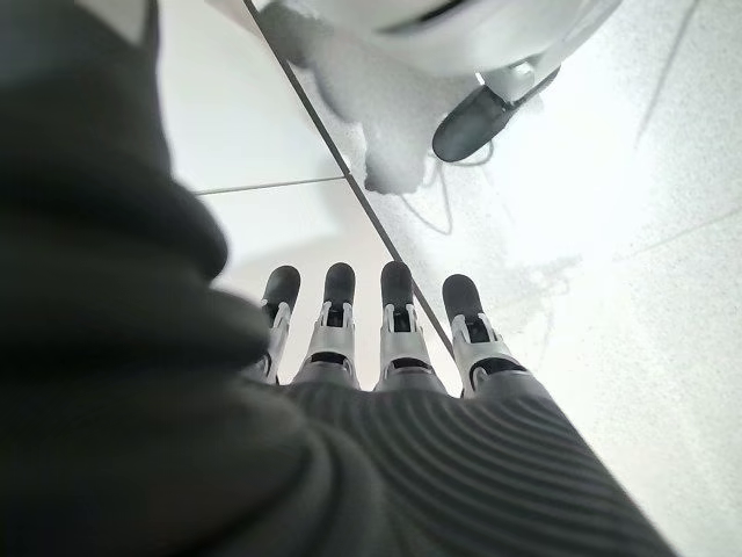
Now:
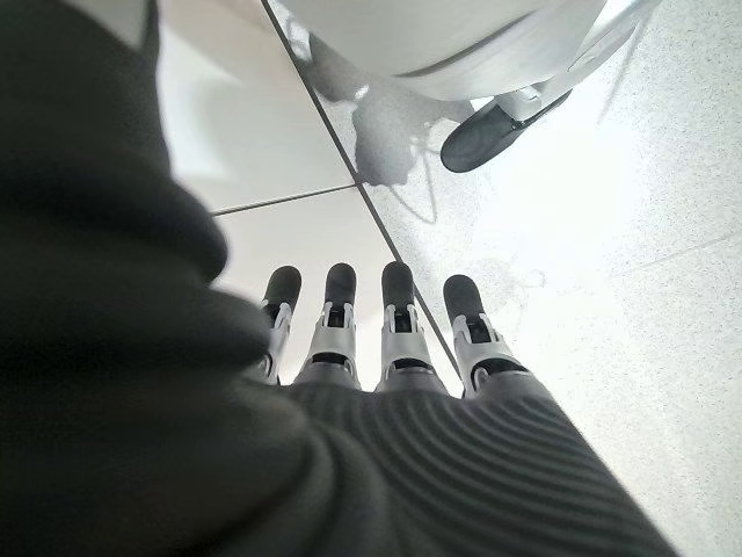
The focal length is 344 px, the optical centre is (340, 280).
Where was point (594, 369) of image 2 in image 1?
[603, 359]
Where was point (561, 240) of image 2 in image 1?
[560, 225]
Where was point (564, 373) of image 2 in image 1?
[571, 364]
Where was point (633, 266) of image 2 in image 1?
[638, 248]
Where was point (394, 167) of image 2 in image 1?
[384, 158]
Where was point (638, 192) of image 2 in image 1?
[637, 169]
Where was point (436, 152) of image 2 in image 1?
[427, 141]
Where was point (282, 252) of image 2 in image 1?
[254, 235]
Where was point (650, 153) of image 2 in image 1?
[648, 128]
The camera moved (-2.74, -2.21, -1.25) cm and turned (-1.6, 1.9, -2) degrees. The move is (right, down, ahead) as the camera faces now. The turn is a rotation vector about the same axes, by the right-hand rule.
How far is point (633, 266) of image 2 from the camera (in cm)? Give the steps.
In image 1: (638, 248)
Lens distortion: small
Without the rotation = (638, 248) rotated by (1.6, -1.9, 2) degrees = (620, 249)
Parallax in y = 249 - 266 = -17 px
Pixels from centre = 249 - 280 = -31 px
Depth = (focal length * move down - pixels from centre * move ahead) / parallax = (344 * (-2.21) - (-31) * (-1.25)) / (-17) = (-760.24 - 38.75) / (-17) = -798.99 / (-17) = 47.0 cm
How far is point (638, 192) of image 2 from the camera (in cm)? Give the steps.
In image 1: (637, 169)
Lens distortion: small
Without the rotation = (637, 169) rotated by (1.6, -1.9, 2) degrees = (624, 172)
Parallax in y = 172 - 192 = -20 px
Pixels from centre = 172 - 280 = -108 px
Depth = (focal length * move down - pixels from centre * move ahead) / parallax = (344 * (-2.21) - (-108) * (-1.25)) / (-20) = (-760.24 - 135) / (-20) = -895.24 / (-20) = 44.8 cm
